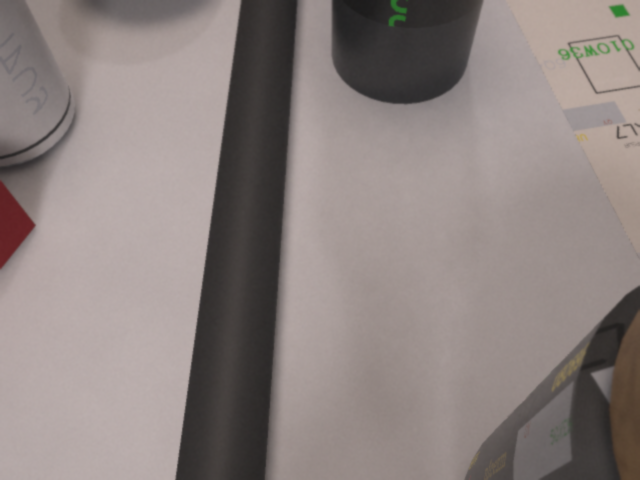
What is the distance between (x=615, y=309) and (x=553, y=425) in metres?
0.022

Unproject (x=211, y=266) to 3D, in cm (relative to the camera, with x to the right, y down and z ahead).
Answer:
(-3.4, 0.8, 19.6)

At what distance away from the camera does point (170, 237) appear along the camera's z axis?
0.228m

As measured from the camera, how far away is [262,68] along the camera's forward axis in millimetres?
235

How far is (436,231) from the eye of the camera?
0.228m

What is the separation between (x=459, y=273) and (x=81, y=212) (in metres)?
0.142

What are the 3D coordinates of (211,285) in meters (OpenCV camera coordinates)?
(-0.034, 0.014, 0.192)

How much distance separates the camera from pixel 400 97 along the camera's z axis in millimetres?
256

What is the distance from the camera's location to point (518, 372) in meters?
0.201

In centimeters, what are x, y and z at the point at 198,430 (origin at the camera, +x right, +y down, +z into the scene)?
(-3.3, 5.2, 16.9)

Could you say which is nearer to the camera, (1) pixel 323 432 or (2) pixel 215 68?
(1) pixel 323 432

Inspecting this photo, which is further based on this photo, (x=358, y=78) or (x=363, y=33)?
(x=358, y=78)

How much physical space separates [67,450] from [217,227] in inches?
3.25

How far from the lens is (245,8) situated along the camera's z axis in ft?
0.841

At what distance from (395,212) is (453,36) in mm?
70

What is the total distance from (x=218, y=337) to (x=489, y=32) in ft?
0.621

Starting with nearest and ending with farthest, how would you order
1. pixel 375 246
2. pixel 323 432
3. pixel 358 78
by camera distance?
pixel 323 432 → pixel 375 246 → pixel 358 78

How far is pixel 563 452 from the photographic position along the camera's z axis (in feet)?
0.316

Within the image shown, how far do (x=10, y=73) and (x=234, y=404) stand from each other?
137 millimetres

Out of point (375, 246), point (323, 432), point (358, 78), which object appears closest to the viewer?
point (323, 432)

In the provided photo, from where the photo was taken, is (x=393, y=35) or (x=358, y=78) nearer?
(x=393, y=35)

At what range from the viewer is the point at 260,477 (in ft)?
0.557

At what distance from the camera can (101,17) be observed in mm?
289
